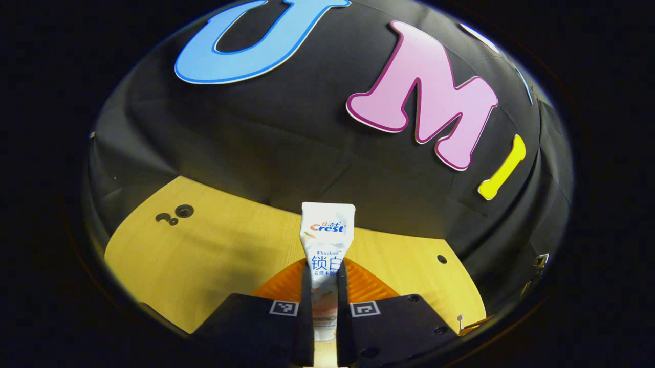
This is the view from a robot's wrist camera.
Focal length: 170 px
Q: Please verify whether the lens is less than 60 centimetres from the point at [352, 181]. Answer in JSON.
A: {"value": true}
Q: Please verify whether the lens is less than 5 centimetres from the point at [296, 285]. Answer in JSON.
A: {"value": false}
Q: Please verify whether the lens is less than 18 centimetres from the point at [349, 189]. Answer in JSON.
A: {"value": false}
